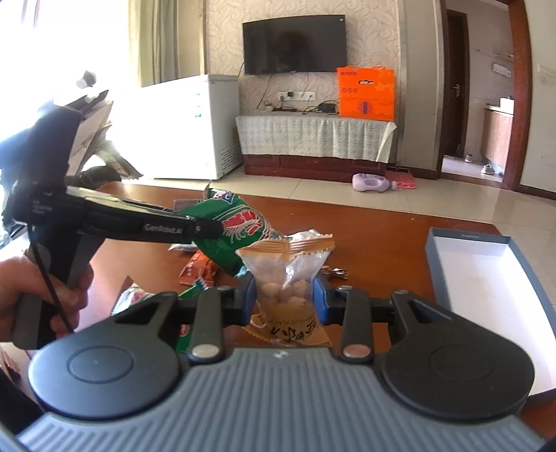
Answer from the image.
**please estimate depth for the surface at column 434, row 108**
1.80 m or so.

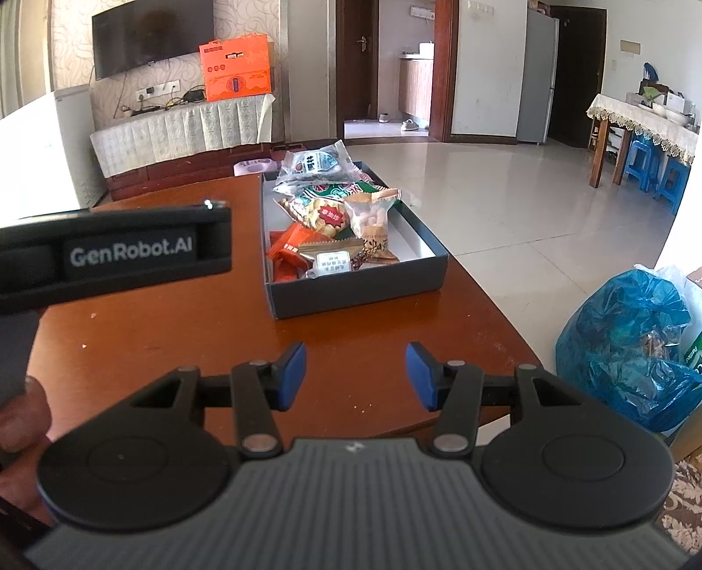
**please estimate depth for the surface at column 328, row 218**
0.37 m or so.

